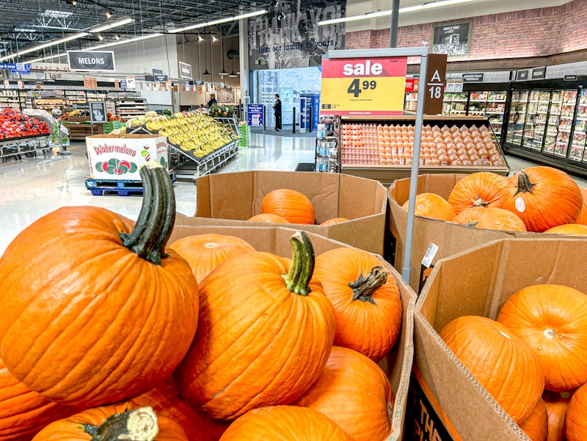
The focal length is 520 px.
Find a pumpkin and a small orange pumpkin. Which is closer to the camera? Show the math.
Pumpkin: pixel (257, 333), depth ≈ 94.9 cm
Small orange pumpkin: pixel (361, 300), depth ≈ 118.1 cm
Comparison: 94.9 < 118.1
Closer to the camera: pumpkin
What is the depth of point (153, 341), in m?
0.886
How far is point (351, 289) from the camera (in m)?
1.204
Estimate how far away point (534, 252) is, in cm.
142.9
